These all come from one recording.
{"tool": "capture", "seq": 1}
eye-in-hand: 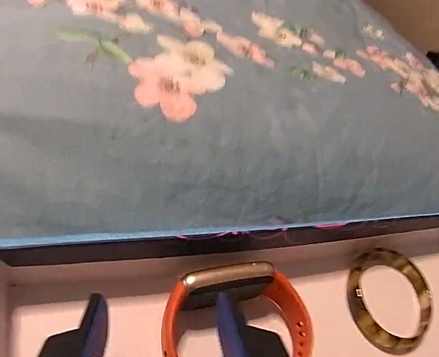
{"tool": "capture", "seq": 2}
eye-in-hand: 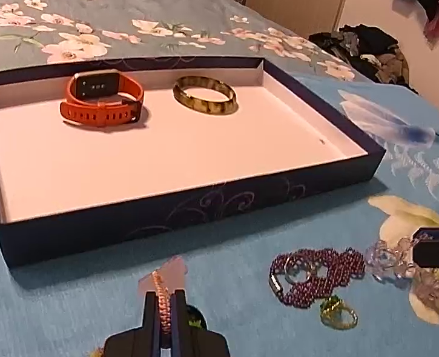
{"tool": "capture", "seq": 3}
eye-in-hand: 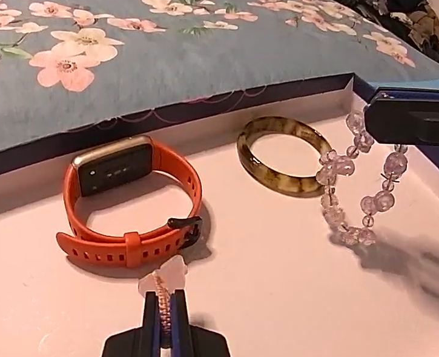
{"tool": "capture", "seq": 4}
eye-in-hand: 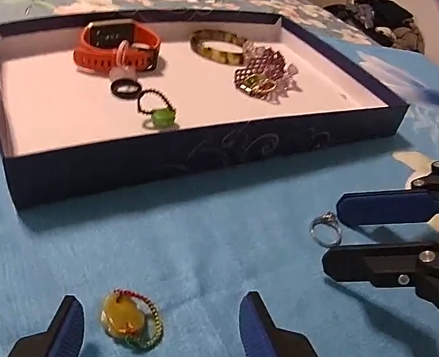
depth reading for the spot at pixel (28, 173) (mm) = 149
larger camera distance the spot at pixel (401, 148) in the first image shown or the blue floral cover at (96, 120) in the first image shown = spot at pixel (401, 148) in the first image shown
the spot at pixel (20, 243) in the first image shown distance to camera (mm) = 128
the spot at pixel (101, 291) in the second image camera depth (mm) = 171
